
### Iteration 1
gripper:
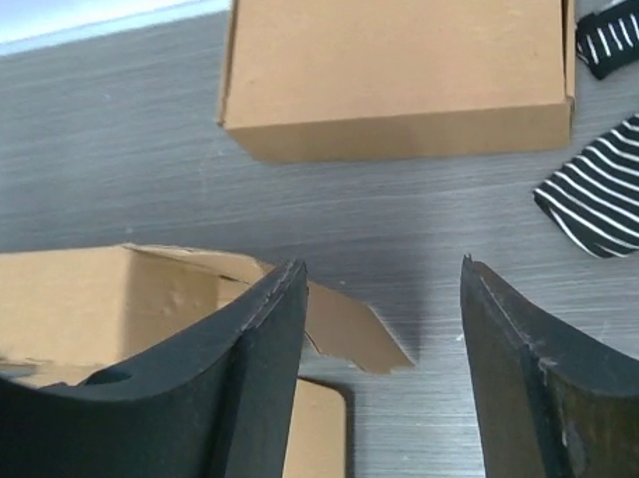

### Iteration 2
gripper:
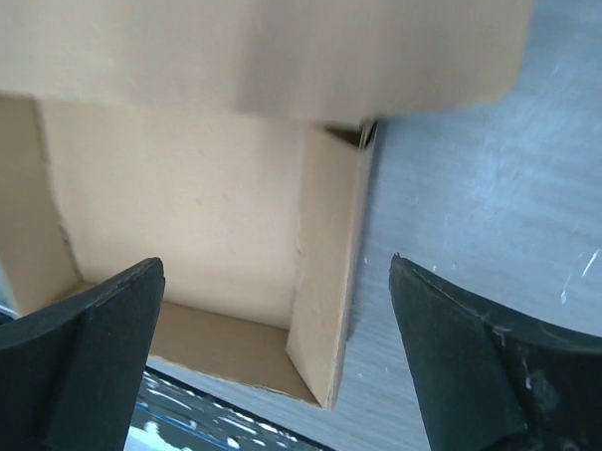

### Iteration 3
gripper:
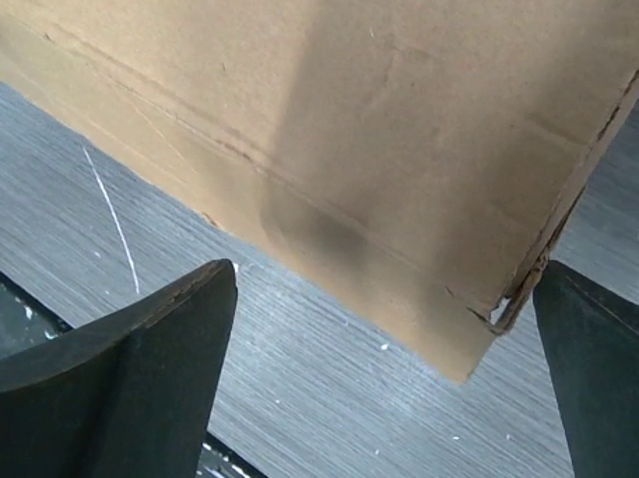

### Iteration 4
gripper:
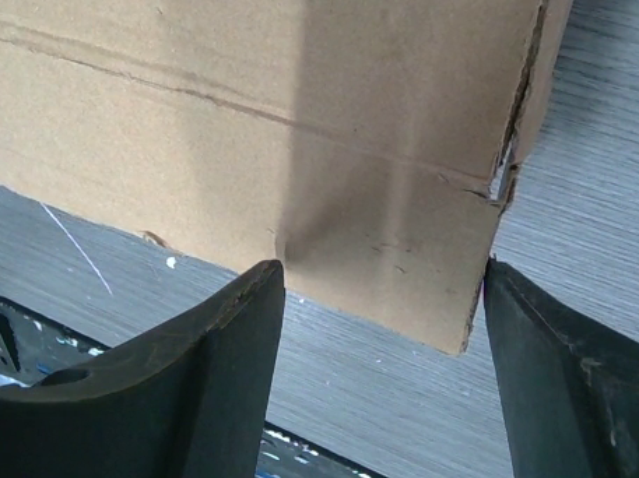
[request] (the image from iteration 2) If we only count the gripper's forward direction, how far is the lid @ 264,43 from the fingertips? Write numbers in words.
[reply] nine centimetres
